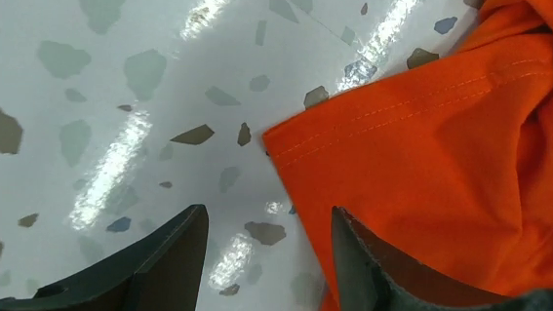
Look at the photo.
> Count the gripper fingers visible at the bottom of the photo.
Two gripper fingers.
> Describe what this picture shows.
A piece of orange fabric with a stitched hem lies on a shiny, pale speckled surface, with black gripper fingers at the bottom edge.
> Tell me whether the shirt located at [439, 167] sits left of the fingers. Reply YES or NO.
NO.
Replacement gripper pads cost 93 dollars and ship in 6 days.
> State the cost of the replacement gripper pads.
The replacement gripper pads cost 93 dollars.
> How far back from the lens is the shirt located at [439, 167]?
17.5 centimetres.
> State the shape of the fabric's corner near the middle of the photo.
The corner is roughly a right angle.
